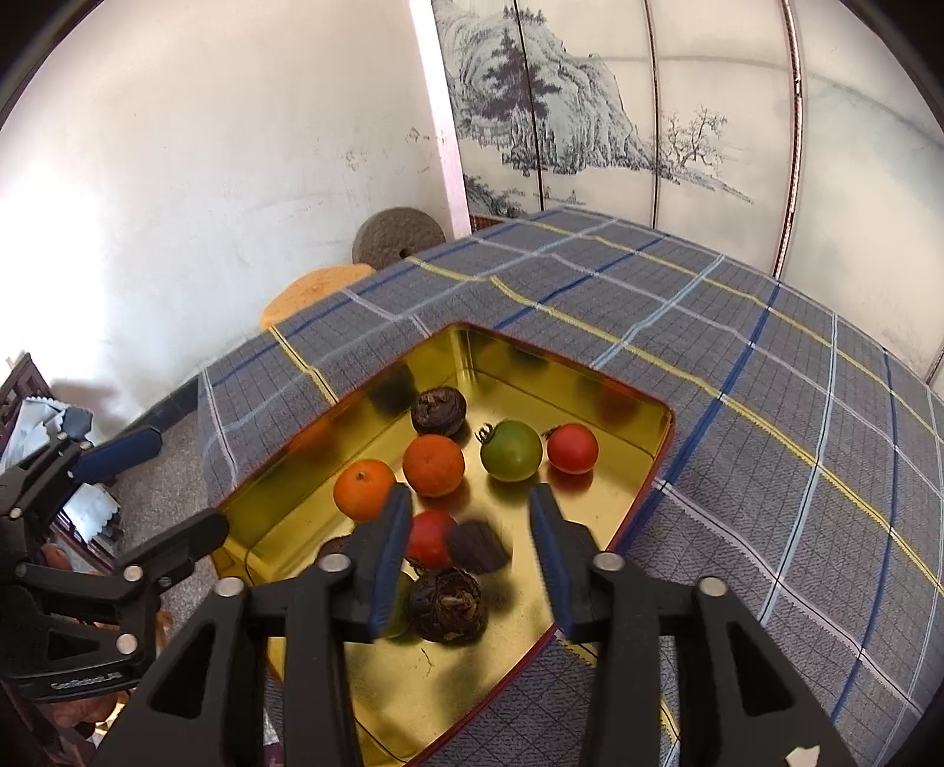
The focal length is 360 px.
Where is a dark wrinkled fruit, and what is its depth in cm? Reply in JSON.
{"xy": [447, 610], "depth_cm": 14.1}
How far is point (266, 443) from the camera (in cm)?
24.8
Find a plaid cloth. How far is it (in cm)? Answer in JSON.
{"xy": [755, 464], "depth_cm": 19.6}
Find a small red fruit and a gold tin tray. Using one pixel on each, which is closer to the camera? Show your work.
Small red fruit: at (572, 443), depth ≈ 20.6 cm
Gold tin tray: at (414, 691), depth ≈ 13.7 cm
Comparison: 13.7 < 20.6
Closer to the camera: gold tin tray
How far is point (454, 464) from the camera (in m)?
0.21
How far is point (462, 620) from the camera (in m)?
0.14
